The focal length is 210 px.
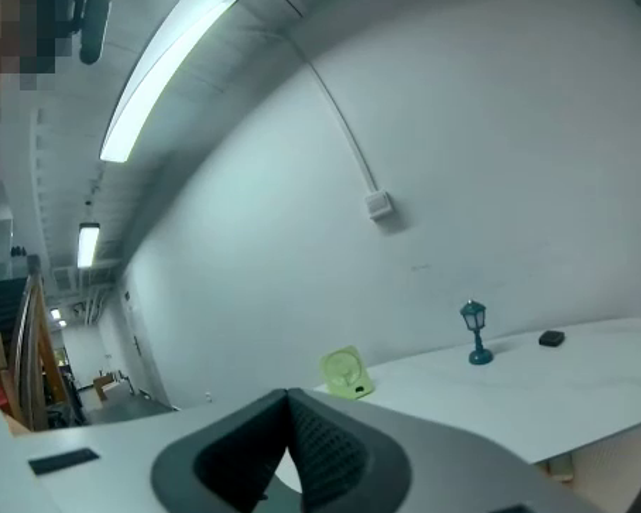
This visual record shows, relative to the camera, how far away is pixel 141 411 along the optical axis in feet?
7.168

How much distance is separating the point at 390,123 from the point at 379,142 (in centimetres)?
9.0

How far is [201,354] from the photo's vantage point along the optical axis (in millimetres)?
1503

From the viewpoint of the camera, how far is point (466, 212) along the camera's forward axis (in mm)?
703

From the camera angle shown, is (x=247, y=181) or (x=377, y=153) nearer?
(x=377, y=153)

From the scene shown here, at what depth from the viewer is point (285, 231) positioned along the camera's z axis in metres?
1.046

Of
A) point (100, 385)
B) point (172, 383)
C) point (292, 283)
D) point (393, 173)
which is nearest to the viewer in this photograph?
point (393, 173)

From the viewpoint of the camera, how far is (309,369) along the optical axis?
100.7 cm

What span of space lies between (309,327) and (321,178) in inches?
27.45

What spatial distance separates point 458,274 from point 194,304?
1725 millimetres

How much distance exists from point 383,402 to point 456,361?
296 mm

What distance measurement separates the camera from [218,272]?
4.295 feet

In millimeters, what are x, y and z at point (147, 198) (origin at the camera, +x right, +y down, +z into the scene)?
(-1900, -713, 1905)

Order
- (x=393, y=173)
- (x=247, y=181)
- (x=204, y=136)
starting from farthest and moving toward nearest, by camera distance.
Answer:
(x=204, y=136), (x=247, y=181), (x=393, y=173)

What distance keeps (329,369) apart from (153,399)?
4.012 m

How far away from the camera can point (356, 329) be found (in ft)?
2.930

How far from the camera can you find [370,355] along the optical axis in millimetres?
864

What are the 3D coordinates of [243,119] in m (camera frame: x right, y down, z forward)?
(-0.443, -0.860, 1.161)

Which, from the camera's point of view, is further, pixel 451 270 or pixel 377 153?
pixel 377 153

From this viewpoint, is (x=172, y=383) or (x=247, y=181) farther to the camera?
(x=172, y=383)

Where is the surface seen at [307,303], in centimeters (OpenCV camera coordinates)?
(-6.1, 22.3, 100.3)

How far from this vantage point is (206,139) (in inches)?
52.70

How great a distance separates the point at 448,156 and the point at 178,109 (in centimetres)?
174.8
